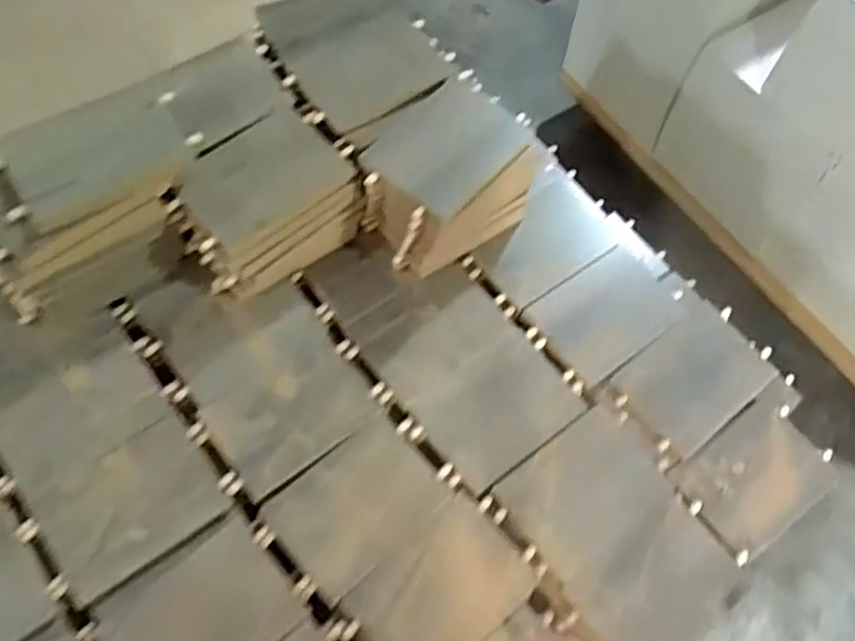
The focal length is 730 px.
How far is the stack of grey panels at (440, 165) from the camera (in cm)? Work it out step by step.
Edges: (378, 228), (529, 132)
Real size ≈ 20.1 cm
Size in pixels = √((529 − 378)² + (228 − 132)²) = 179 px
Depth = focal length × real size / size in pixels = 730 × 20.1 / 179 = 82.0 cm
